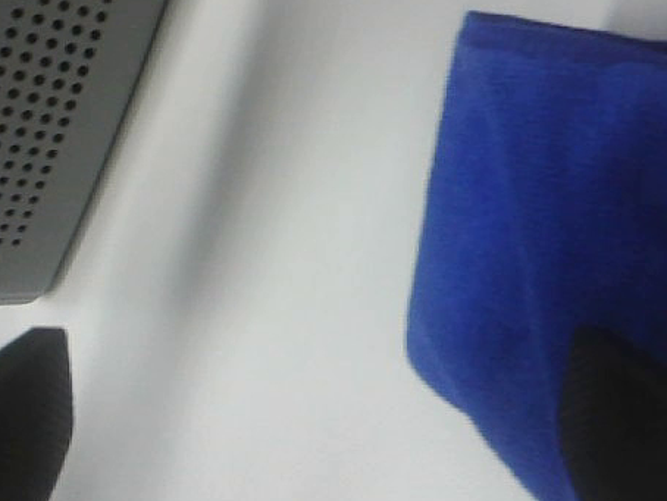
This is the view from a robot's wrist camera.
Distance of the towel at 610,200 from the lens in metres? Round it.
0.13
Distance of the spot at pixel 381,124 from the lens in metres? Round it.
0.25
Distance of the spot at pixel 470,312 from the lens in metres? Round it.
0.15
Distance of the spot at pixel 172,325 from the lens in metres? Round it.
0.34
